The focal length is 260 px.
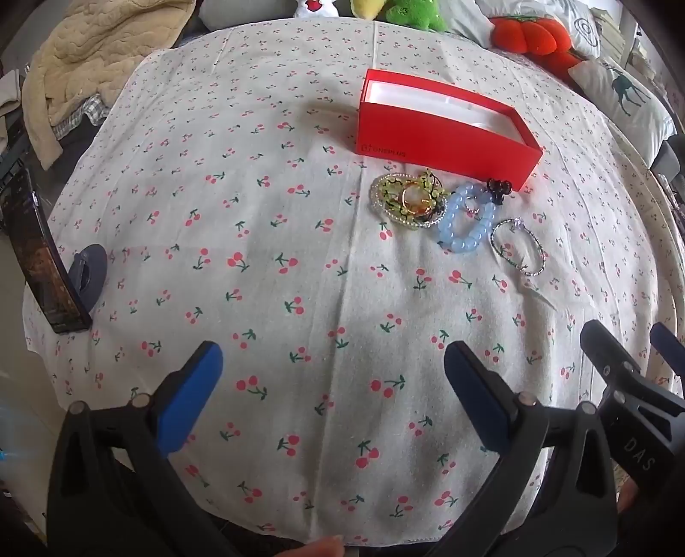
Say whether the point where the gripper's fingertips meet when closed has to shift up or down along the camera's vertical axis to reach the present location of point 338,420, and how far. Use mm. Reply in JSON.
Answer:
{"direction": "down", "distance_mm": 48}

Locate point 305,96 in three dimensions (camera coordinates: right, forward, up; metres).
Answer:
(-0.031, 0.268, 0.208)

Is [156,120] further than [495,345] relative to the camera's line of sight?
Yes

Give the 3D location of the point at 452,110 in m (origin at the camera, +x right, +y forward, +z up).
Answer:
(0.129, 0.221, 0.169)

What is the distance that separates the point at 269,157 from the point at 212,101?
17.7cm

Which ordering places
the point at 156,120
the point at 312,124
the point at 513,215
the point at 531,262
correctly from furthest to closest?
the point at 156,120, the point at 312,124, the point at 513,215, the point at 531,262

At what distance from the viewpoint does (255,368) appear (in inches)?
5.58

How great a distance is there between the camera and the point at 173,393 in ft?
0.21

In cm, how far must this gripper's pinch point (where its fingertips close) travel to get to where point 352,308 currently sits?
3.3

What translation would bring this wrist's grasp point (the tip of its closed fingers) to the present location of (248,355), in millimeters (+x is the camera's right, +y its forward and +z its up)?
(-48, 14, -16)

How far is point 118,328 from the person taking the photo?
150 millimetres

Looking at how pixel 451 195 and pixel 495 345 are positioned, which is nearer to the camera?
pixel 495 345

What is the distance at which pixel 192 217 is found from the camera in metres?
0.19

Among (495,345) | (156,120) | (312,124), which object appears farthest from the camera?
(156,120)

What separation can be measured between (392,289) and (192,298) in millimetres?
134

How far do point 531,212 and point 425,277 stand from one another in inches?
5.88

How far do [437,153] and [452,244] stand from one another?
0.09m

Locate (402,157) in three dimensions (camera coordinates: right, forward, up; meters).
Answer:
(0.065, 0.221, 0.103)

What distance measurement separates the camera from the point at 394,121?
189 mm

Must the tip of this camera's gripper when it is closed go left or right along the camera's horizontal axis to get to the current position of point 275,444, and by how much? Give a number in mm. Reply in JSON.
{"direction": "left", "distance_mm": 31}

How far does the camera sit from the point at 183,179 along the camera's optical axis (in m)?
0.21

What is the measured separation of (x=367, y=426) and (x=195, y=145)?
0.30 m

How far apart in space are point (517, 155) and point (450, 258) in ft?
0.42

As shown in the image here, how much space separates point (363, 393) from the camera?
135 mm

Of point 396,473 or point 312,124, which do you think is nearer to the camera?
point 396,473

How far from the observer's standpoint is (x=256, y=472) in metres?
0.11

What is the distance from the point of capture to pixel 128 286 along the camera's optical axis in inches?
6.57
